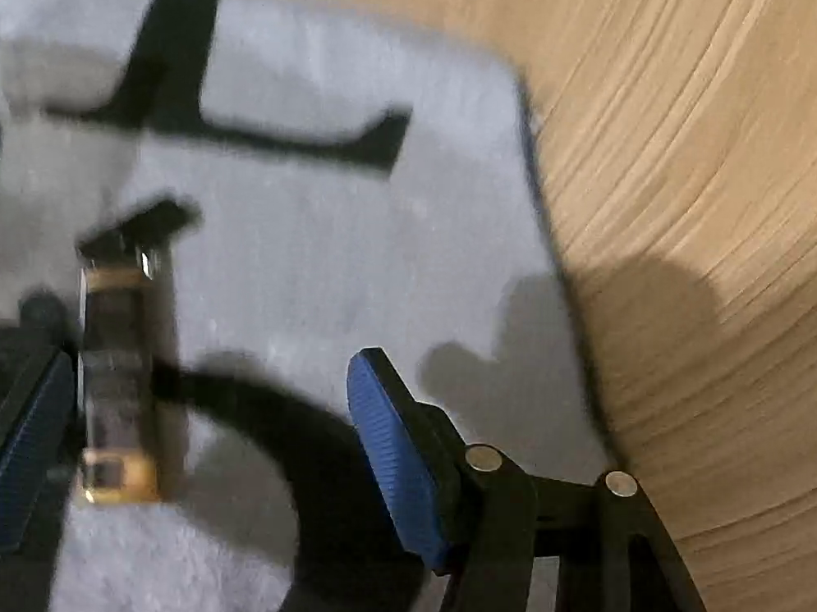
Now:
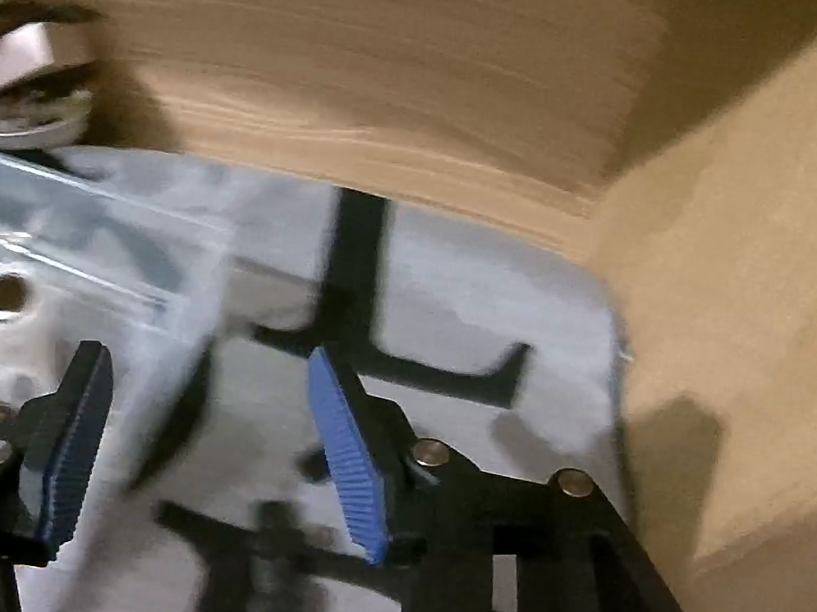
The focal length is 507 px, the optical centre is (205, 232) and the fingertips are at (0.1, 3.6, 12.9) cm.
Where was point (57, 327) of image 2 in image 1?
out of view
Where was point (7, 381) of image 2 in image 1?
out of view
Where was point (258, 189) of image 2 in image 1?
out of view
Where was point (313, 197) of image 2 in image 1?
out of view
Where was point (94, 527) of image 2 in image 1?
out of view
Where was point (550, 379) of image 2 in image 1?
[438, 146]
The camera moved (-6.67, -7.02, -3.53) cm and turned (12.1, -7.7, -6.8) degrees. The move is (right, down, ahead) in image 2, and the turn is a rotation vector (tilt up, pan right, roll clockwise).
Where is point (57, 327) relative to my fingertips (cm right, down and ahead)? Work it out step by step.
In image 1: out of view, so can't triangulate
Depth ≈ 24.5 cm
Right of the camera ≈ -7.5 cm
Down from the camera ≈ 4.8 cm
From the fingertips = (right, down, depth) − fingertips = (-7.5, 4.8, 24.5) − (0.1, 3.6, 12.9) = (-7.6, 1.2, 11.6) cm
Between the fingers? no
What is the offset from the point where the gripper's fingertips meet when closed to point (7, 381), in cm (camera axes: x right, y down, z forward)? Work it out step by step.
In image 1: out of view, so can't triangulate
Depth ≈ 21.9 cm
Right of the camera ≈ -9.3 cm
Down from the camera ≈ 7.0 cm
From the fingertips = (right, down, depth) − fingertips = (-9.3, 7.0, 21.9) − (0.1, 3.6, 12.9) = (-9.4, 3.4, 9.0) cm
Between the fingers? no
